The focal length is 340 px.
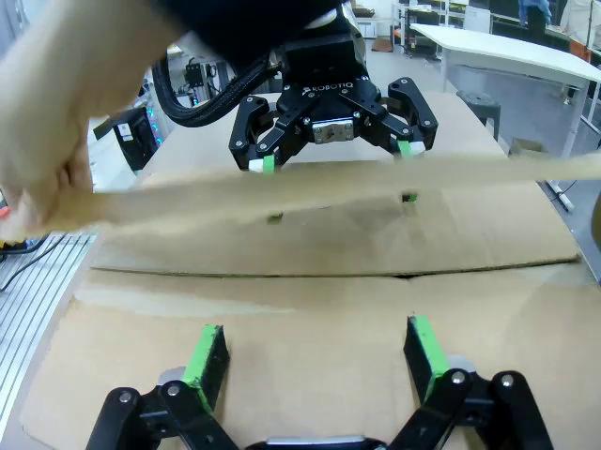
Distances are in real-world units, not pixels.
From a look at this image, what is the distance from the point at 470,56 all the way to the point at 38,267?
158.2 cm

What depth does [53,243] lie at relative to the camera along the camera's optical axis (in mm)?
590

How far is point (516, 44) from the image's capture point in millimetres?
1334

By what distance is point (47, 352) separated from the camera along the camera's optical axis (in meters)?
0.256

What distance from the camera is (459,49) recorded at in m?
1.126

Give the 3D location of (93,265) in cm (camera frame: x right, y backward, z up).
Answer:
(-24.1, -33.6, -3.8)

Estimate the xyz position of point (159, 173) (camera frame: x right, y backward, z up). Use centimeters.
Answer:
(-22.6, -49.1, 9.1)

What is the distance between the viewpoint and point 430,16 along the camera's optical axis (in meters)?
4.038

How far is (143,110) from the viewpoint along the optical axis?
1.863 metres

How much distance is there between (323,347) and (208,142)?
0.427 meters

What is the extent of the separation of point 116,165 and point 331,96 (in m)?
0.515

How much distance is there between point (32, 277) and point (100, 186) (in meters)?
0.242

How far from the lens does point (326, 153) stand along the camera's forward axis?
48.8cm

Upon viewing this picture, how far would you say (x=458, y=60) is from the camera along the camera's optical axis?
1.187 m

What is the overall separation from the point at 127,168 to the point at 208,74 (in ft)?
5.449

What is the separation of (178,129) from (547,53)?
178.8 cm

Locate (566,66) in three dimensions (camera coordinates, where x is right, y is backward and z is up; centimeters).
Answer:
(120.6, -109.9, 76.7)

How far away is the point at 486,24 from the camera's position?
3661 mm
